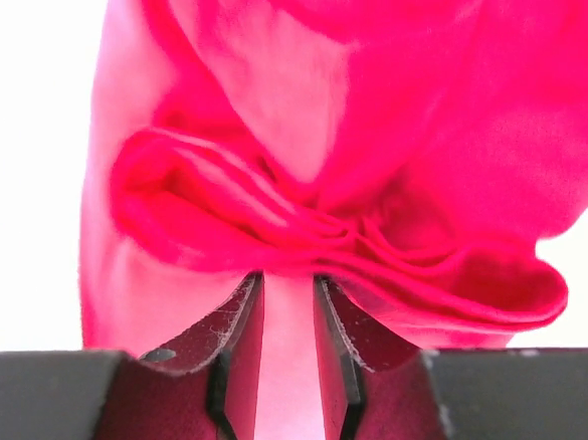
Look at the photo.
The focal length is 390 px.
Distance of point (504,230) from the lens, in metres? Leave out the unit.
0.142

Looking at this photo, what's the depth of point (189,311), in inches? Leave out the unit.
7.0

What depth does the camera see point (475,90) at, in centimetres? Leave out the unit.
12.8

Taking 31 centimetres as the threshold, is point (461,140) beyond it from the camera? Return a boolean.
False

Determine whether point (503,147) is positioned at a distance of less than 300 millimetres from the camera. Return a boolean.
True

